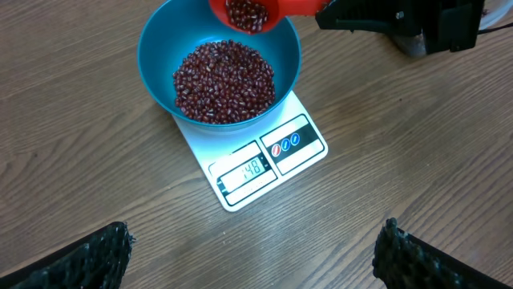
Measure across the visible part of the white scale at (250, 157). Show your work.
True span: about 15.2 cm
Edges: (201, 166), (304, 108)
Span in pixels = sqrt((304 - 201)^2 + (166 - 108)^2) = 118 px
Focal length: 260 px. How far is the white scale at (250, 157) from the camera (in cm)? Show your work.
Depth = focal length * true span / span in pixels = 260 * 15.2 / 118 = 33.5 cm
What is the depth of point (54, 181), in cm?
31.7
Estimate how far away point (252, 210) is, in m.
0.322
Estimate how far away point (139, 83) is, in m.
0.362
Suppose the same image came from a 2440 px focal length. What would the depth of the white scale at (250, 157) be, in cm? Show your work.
Depth = focal length * true span / span in pixels = 2440 * 15.2 / 118 = 314.3 cm
